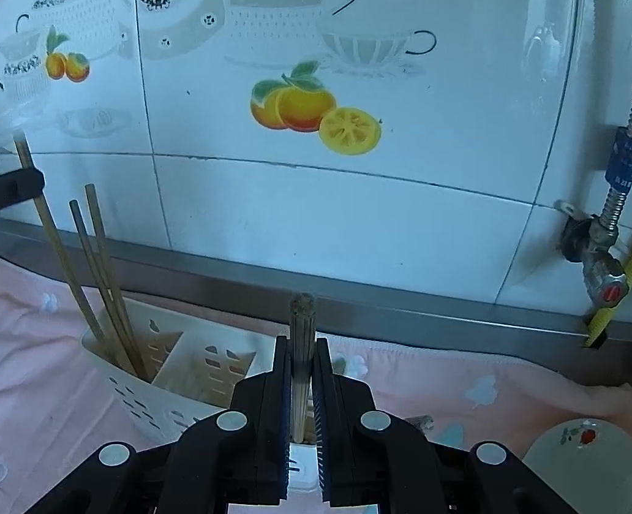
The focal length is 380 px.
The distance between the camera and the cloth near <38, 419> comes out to 12.0 in.
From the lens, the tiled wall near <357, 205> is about 11.9 in away.
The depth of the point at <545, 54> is 7.8 in.
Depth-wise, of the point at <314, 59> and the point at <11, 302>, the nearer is the point at <314, 59>.
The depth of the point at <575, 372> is 12.7 in.
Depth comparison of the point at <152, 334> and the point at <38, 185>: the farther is the point at <152, 334>.
